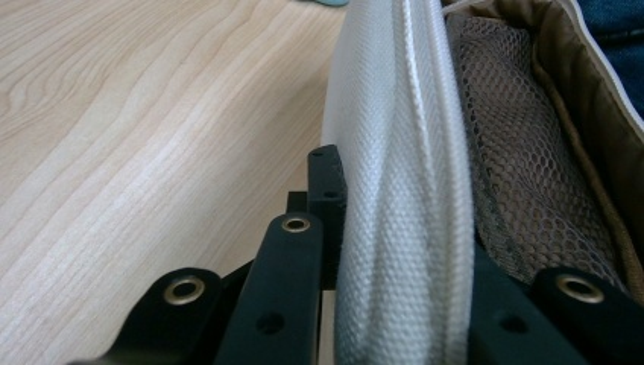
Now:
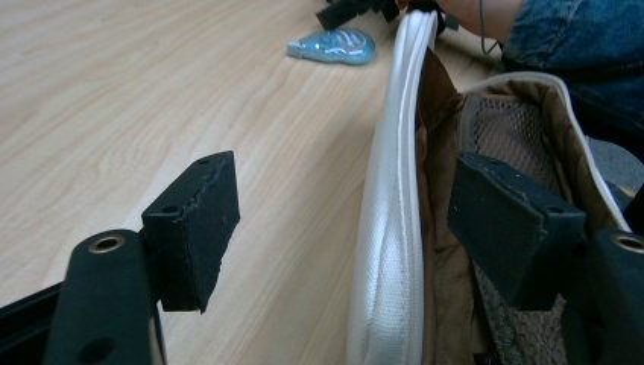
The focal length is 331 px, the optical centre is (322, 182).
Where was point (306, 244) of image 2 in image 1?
[260, 201]
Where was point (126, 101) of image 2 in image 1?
[50, 19]
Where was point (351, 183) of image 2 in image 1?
[316, 137]
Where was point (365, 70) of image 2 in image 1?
[341, 13]
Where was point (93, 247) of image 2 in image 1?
on the gripper
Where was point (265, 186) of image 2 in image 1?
[217, 134]
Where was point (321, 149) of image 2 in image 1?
[285, 97]
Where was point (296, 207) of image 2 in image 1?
[252, 160]
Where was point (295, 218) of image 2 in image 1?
[250, 171]
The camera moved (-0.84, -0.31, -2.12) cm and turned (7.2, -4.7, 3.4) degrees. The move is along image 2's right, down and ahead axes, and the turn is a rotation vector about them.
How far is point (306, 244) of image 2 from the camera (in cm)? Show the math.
Match in image 1: (260, 201)
Lens distortion: small
With the camera's turn undone = (260, 201) rotated by (-7.2, 4.7, -3.4) degrees = (289, 246)
Parallax in x = 289 - 306 = -17 px
Pixels from centre = 289 - 322 = -33 px
Depth = (focal length * move right - pixels from centre * move ahead) / parallax = (331 * (-0.84) - (-33) * (-2.12)) / (-17) = (-278.04 - 69.96) / (-17) = -348 / (-17) = 20.5 cm
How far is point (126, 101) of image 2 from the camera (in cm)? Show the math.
Match in image 1: (50, 19)
Lens distortion: small
With the camera's turn undone = (50, 19) rotated by (-7.2, 4.7, -3.4) degrees = (97, 89)
Parallax in x = 97 - 126 = -29 px
Pixels from centre = 97 - 322 = -225 px
Depth = (focal length * move right - pixels from centre * move ahead) / parallax = (331 * (-0.84) - (-225) * (-2.12)) / (-29) = (-278.04 - 477) / (-29) = -755.04 / (-29) = 26.0 cm
